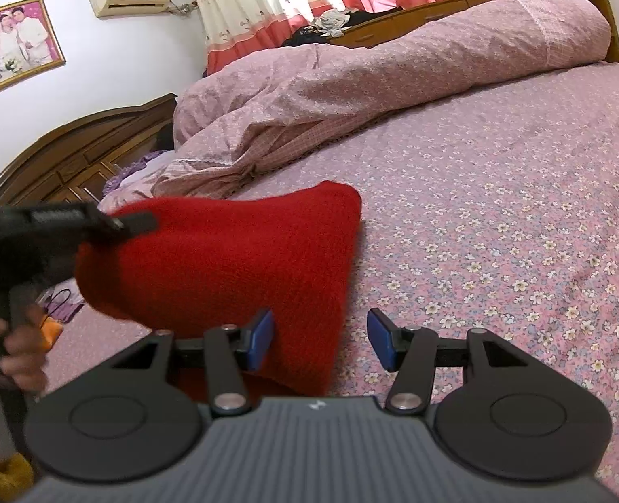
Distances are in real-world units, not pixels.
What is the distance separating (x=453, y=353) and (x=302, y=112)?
599 millimetres

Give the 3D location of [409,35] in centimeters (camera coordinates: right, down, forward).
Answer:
(22.7, -49.6, 53.2)

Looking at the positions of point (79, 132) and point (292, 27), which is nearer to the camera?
point (79, 132)

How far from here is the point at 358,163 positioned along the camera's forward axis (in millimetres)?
482

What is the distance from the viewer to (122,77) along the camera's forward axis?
148.8 centimetres

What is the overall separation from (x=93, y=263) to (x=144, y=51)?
94.54 inches

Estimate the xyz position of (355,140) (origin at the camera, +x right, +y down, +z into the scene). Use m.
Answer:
(0.093, -0.227, 0.582)

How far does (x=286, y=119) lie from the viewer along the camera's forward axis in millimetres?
592

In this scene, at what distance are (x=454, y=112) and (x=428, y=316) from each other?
0.438 m

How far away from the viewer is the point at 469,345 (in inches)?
3.14

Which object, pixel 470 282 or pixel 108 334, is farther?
pixel 108 334

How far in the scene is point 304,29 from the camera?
6.551 ft

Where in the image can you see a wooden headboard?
(70,155)

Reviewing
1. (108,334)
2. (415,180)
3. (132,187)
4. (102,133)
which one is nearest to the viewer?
(415,180)

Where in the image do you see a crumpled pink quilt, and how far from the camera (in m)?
(355, 94), 0.561 m

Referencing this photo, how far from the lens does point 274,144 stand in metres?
0.628

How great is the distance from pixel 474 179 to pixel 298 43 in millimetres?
2286

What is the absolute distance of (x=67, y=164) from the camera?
1.108 metres

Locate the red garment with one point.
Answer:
[233, 254]

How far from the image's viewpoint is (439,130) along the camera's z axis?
0.438 m
